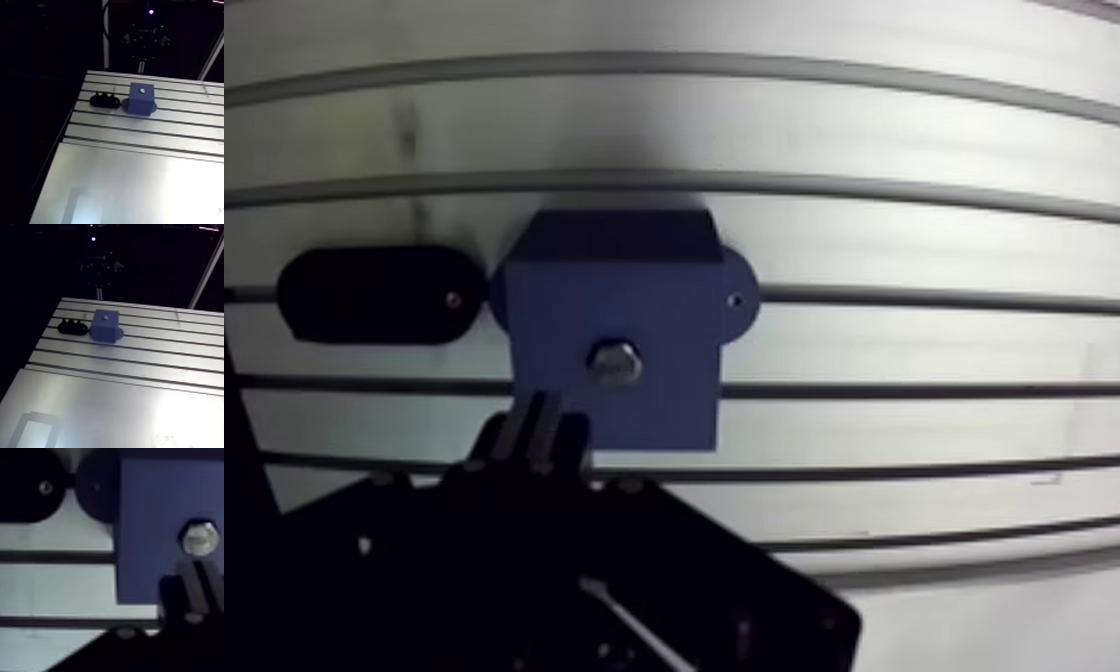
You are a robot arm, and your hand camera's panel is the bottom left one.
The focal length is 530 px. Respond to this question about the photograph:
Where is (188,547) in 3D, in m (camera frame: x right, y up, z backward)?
(0.035, 0.006, -0.239)

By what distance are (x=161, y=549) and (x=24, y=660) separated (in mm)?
165

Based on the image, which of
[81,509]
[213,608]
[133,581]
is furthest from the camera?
[81,509]

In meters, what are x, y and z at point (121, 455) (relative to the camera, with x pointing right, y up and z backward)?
(0.004, 0.045, -0.227)

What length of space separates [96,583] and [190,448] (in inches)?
4.92

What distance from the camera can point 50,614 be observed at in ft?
1.13

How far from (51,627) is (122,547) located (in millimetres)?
128

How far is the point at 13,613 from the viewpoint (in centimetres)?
34.4

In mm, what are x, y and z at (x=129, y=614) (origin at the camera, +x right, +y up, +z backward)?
(12, -36, -348)

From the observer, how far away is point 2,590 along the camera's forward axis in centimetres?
33.5

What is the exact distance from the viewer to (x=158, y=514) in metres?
0.23

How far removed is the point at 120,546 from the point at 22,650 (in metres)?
0.15

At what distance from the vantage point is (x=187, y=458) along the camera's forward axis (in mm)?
227

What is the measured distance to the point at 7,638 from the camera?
13.94 inches

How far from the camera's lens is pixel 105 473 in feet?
0.94

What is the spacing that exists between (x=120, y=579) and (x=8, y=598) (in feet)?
0.37

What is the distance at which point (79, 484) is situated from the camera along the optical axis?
29.2 centimetres

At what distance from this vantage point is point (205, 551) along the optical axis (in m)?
0.24

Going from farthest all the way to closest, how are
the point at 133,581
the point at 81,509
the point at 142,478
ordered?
the point at 81,509 → the point at 133,581 → the point at 142,478

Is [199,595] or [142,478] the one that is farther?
[142,478]

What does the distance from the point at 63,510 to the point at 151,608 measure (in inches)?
3.48

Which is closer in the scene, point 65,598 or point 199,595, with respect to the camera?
point 199,595

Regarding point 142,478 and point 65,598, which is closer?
point 142,478
